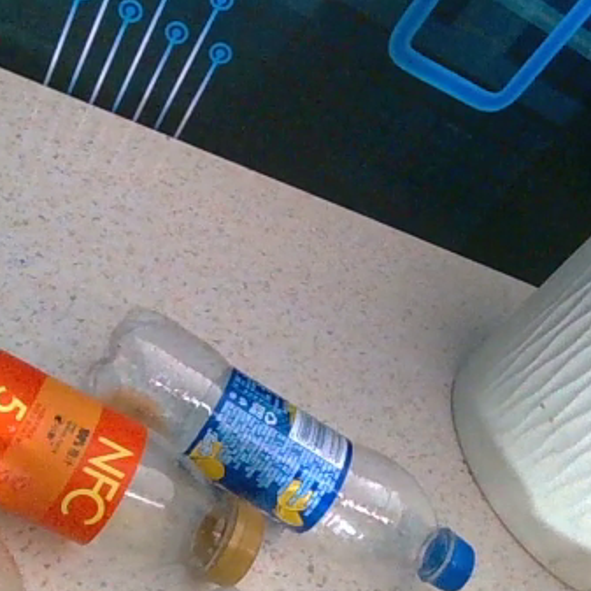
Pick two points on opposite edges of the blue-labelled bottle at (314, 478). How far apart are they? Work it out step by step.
Real span ≈ 22.7 cm
Opposite edges: (109, 348), (468, 576)
Span in pixels = √((468 - 109)² + (576 - 348)²) = 425 px
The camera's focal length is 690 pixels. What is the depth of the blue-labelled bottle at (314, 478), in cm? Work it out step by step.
Depth = focal length · real span / span in pixels = 690 · 22.7 / 425 = 36.9 cm
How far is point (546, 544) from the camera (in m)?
0.455
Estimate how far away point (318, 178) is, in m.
0.620
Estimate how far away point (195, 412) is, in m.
0.337
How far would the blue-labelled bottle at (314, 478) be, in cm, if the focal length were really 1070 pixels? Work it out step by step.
Depth = focal length · real span / span in pixels = 1070 · 22.7 / 425 = 57.2 cm
